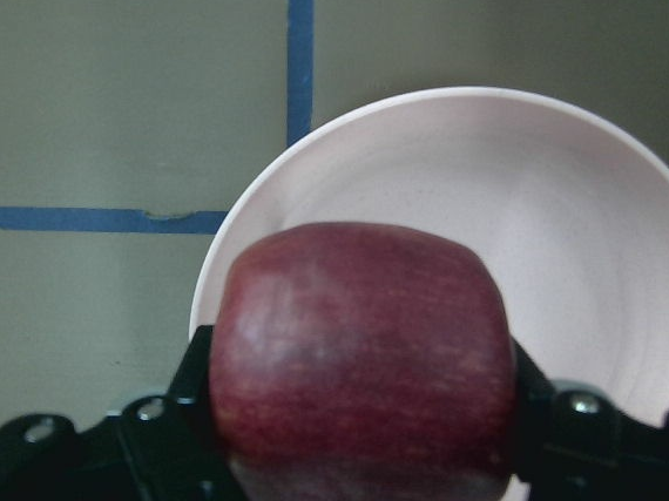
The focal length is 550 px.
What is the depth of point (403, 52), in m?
0.209
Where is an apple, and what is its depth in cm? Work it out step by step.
Position in the image: (363, 374)
Edge pixels: (210, 361), (514, 361)
Size in pixels = 514 - 210 = 304 px
Real size ≈ 6.6 cm
Depth = focal length × real size / size in pixels = 550 × 6.6 / 304 = 11.9 cm
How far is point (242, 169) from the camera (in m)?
0.221
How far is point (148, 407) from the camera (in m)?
0.106
